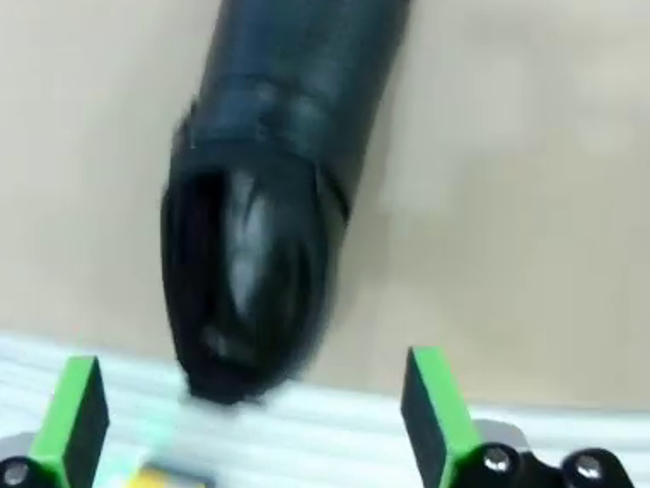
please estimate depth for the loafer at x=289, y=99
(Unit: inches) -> 8.7
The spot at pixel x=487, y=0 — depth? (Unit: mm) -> 264
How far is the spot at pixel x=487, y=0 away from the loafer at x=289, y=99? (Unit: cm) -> 11.5
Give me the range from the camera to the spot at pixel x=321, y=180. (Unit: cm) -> 22.4
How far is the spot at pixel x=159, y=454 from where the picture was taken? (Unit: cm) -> 56.5
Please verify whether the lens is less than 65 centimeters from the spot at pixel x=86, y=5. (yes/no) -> Yes.
